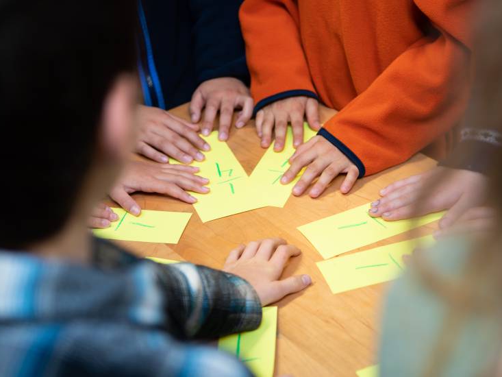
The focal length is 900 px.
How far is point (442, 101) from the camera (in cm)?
115.8
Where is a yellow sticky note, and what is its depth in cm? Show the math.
Position in the image: (355, 230)
Opposite edges: (306, 237), (444, 212)
Size in pixels = √((444 − 306)² + (237 − 212)²) = 140 px
Actual size ≈ 16.0 cm
Distance = focal length × actual size / size in pixels = 900 × 16.0 / 140 = 102.9 cm
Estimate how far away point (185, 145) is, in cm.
117.4
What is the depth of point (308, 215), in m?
1.05
